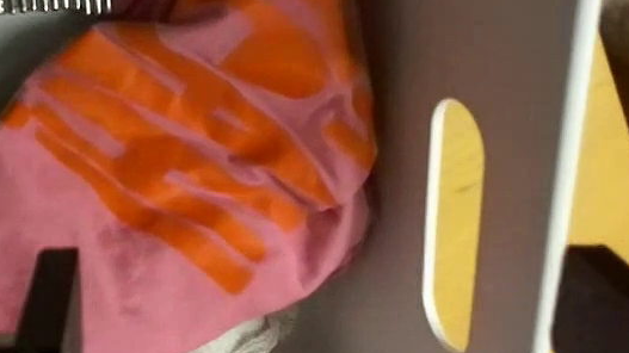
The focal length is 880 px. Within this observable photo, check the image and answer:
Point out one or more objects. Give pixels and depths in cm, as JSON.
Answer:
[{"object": "pink-red t-shirt", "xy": [119, 283], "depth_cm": 30.4}]

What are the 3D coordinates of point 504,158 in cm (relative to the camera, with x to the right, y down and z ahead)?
(5.5, -0.5, 27.2)

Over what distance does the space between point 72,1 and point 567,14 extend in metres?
0.179

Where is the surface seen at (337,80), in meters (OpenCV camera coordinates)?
(0.007, -0.034, 0.313)

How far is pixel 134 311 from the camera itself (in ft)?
1.006

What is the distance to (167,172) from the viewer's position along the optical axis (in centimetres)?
31.5

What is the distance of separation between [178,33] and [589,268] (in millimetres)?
184

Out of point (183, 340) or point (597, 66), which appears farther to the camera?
point (597, 66)

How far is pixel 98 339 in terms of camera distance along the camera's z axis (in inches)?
11.88

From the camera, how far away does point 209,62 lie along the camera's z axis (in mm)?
308

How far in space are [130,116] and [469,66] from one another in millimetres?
117

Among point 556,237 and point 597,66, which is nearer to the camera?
point 556,237

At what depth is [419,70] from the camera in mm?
308

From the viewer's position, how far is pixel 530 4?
0.243 m

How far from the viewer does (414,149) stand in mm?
323

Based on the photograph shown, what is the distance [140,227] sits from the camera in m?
0.312

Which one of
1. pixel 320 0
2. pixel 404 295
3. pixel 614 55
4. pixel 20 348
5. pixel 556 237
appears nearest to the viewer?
pixel 20 348

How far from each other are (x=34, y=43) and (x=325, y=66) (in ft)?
0.391
